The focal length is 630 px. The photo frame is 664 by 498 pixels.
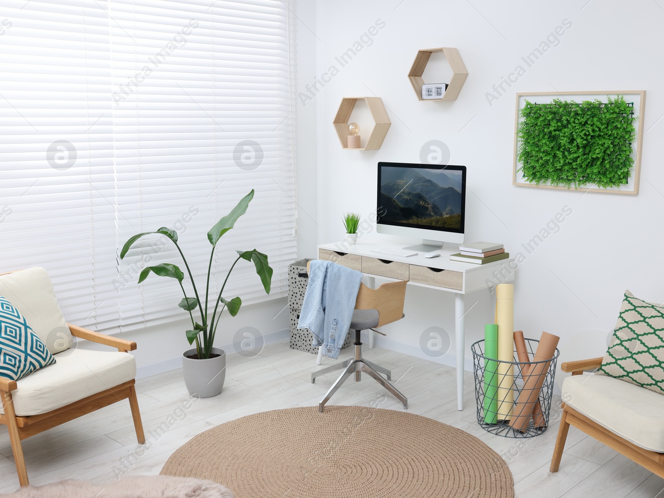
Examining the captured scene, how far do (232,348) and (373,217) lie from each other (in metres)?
1.40

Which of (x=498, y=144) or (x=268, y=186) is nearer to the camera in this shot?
(x=498, y=144)

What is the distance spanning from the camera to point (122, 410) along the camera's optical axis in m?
3.57

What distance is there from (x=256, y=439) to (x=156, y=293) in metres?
1.33

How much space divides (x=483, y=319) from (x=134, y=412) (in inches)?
85.8

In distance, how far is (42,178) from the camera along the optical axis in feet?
11.5

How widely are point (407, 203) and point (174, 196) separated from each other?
1.52m

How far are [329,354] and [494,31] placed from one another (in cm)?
216

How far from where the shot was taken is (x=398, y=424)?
132 inches

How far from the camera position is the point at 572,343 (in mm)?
3592

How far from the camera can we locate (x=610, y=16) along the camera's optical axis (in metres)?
3.27

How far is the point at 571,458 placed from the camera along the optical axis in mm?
2984

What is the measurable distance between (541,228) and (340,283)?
1.25 meters

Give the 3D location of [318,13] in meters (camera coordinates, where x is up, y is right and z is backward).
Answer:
(1.81, -0.11, -4.83)

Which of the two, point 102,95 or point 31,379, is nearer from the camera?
point 31,379

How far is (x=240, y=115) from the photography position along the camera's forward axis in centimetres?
441

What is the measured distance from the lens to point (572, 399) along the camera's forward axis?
2.75 metres

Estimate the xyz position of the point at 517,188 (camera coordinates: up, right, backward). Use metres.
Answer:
(0.36, 1.13, -3.78)

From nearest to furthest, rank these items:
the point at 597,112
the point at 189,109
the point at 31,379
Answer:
the point at 31,379
the point at 597,112
the point at 189,109

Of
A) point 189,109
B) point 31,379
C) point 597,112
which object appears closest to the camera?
point 31,379

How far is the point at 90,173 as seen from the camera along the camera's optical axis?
3.69 metres

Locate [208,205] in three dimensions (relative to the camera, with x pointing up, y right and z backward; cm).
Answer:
(30, -84, -428)

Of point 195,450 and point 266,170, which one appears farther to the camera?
point 266,170
